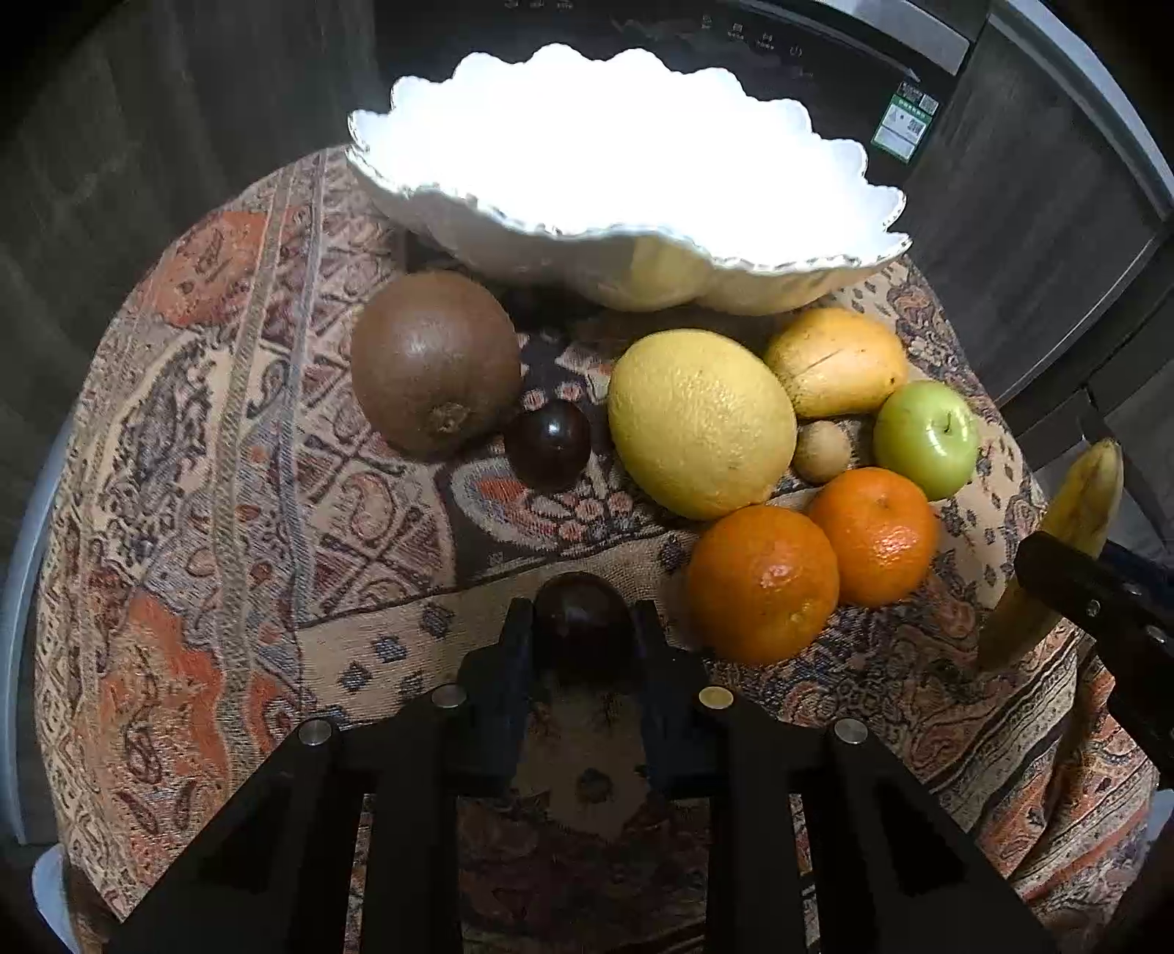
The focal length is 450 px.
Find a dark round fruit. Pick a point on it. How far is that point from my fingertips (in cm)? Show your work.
Where the fingertips would meet: at (580, 616), depth: about 13.1 cm
Dark round fruit: at (548, 442), depth: about 13.4 cm
Ahead = object depth - fingertip depth = 13.4 - 13.1 = 0.3 cm
Right of the fingertips: about -1.0 cm
Down from the fingertips: about -5.2 cm
Total distance = sqrt(ahead^2 + right^2 + down^2) = sqrt(0.3^2 + (-1.0)^2 + (-5.2)^2) = 5.3 cm
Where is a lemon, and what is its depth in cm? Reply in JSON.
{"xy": [703, 422], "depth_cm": 11.2}
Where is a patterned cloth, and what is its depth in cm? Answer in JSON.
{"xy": [250, 568], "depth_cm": 12.6}
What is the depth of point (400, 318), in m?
0.116
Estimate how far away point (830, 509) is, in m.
0.127
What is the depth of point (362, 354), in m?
0.117
